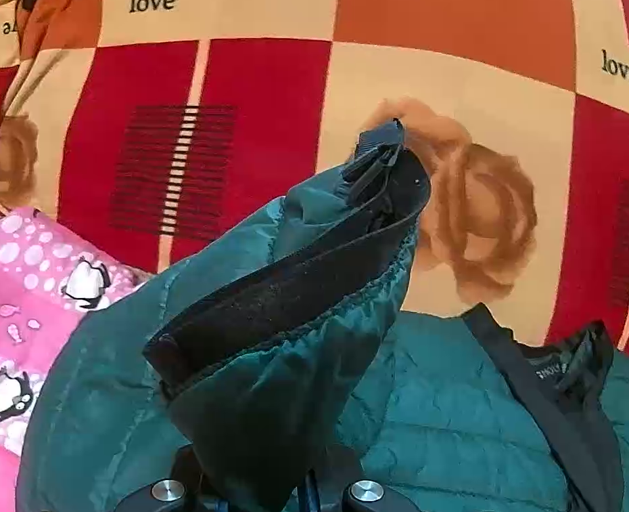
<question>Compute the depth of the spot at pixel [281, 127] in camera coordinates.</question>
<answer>roughly 39.4 cm</answer>
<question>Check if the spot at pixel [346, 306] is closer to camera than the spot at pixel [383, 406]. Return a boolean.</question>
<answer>true</answer>
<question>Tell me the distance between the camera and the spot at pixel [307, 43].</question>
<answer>roughly 38.4 cm</answer>
